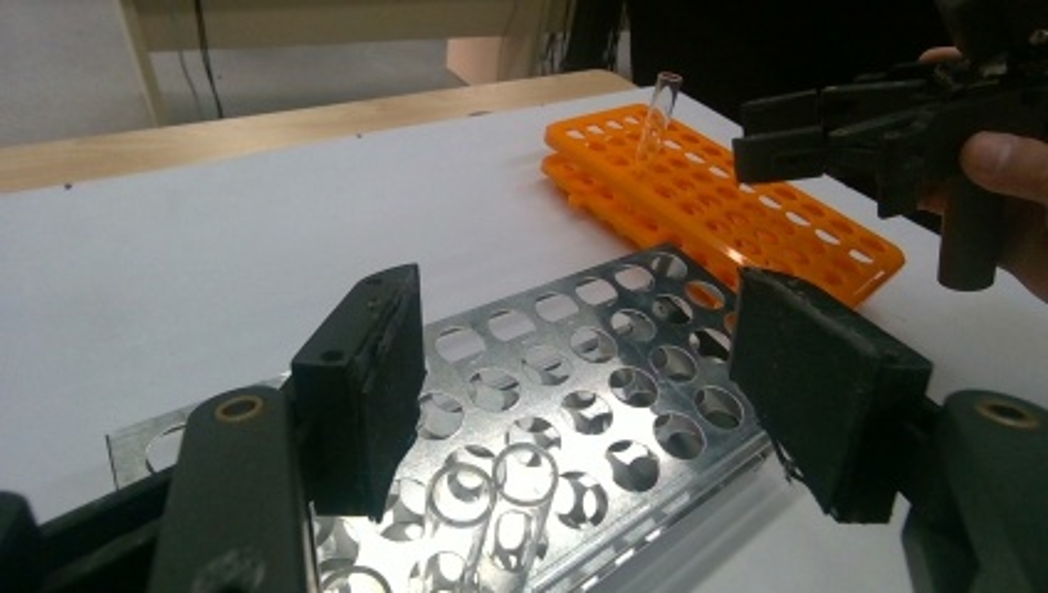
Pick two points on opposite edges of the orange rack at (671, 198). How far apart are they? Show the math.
Real size ≈ 24.1 cm
Edges: (552, 125), (861, 298)
Apparent size = √((861 − 552)² + (298 − 125)²) = 354 px
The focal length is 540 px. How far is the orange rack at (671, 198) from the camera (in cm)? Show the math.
Depth = focal length × real size / apparent size = 540 × 24.1 / 354 = 36.8 cm
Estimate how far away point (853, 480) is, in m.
0.076
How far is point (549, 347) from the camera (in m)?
0.208
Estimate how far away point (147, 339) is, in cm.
26.8
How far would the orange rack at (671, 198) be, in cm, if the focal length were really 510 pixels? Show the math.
Depth = focal length × real size / apparent size = 510 × 24.1 / 354 = 34.7 cm
